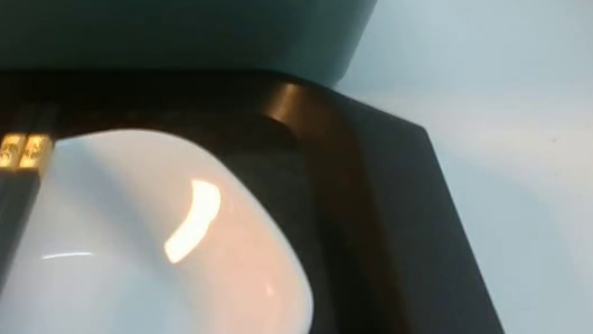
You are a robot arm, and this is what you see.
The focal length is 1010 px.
The depth of the point at (x=543, y=237) is 36 centimeters.
The camera is separated from the point at (x=37, y=290) by 31 centimeters.
Relative to the camera, the point at (x=440, y=286) sits at a depth of 29 centimeters.
Straight-line distance, the point at (x=543, y=237) to the point at (x=206, y=300): 13 centimeters.
